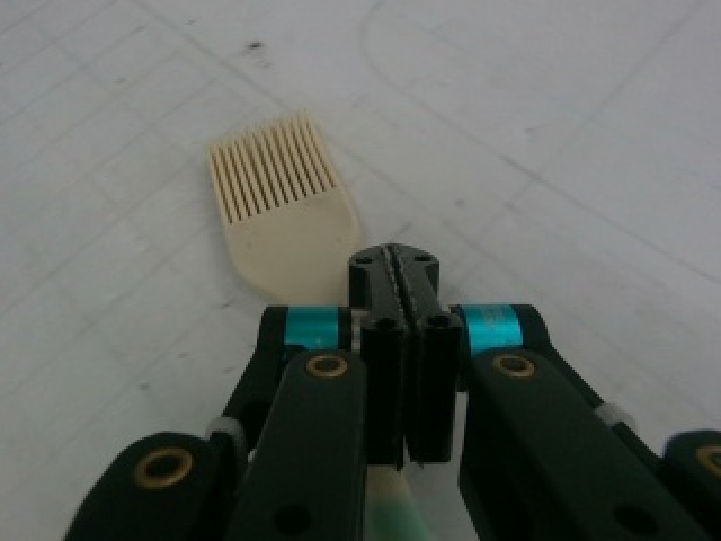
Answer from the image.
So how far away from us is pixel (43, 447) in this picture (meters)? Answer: 0.104 m
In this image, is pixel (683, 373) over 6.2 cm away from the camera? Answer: yes
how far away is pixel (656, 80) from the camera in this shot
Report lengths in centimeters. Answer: 14.0 cm
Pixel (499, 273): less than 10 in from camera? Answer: yes
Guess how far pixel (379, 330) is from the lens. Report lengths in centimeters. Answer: 7.7 cm
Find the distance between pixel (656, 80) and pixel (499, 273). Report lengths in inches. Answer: 3.0 in
